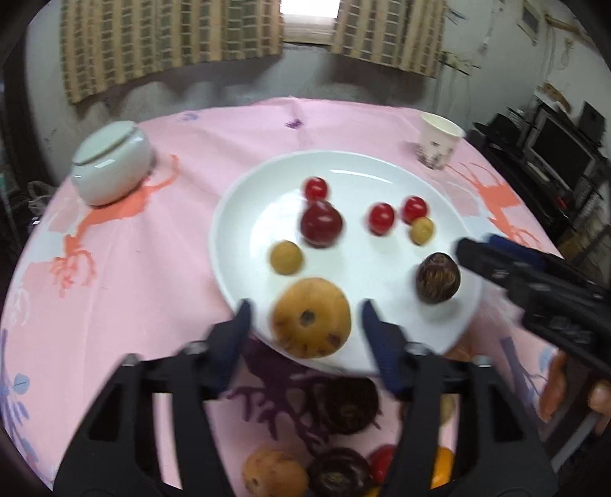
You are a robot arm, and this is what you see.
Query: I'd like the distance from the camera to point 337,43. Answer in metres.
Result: roughly 0.57 metres
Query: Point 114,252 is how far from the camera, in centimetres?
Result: roughly 19 centimetres
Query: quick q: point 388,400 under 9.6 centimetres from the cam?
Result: no
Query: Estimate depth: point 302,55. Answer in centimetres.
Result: roughly 68 centimetres
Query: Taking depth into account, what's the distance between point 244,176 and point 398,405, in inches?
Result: roughly 10 inches
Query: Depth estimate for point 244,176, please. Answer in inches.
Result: roughly 9 inches
